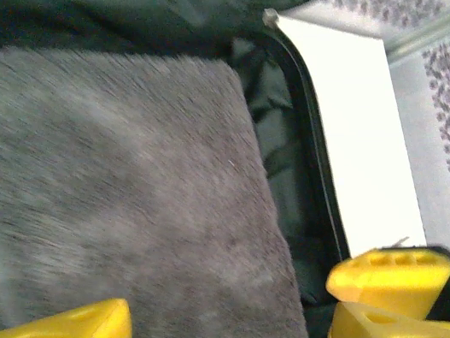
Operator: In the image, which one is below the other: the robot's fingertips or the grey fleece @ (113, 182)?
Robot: the robot's fingertips
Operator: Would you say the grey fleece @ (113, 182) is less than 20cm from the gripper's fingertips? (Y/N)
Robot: Y
